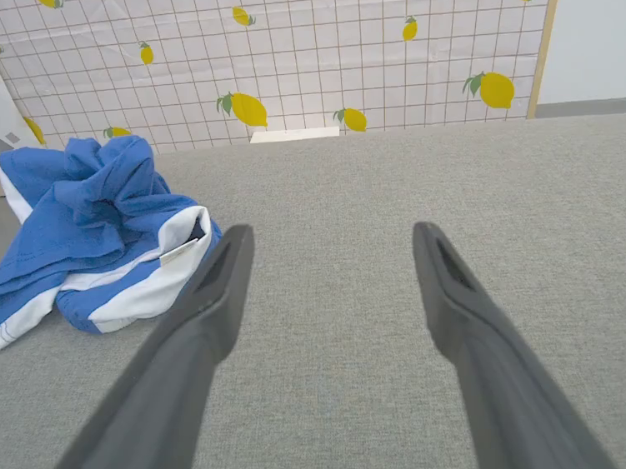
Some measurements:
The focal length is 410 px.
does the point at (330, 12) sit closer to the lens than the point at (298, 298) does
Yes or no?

no

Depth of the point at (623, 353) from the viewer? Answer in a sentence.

The point at (623, 353) is at a depth of 230 millimeters.

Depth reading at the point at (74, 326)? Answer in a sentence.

The photo places the point at (74, 326) at a depth of 299 millimeters.

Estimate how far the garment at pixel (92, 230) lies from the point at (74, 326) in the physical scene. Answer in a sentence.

The Euclidean distance from the point at (74, 326) to the garment at pixel (92, 230) measures 72 millimeters.

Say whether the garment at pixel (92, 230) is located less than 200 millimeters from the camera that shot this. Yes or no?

no

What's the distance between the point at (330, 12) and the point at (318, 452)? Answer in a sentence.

The point at (330, 12) and the point at (318, 452) sit about 838 millimeters from each other.

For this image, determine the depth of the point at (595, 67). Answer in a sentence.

Seen from the camera, the point at (595, 67) lies at a depth of 1045 millimeters.

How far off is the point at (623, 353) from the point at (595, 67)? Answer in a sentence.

Between the point at (595, 67) and the point at (623, 353), the distance is 1132 millimeters.

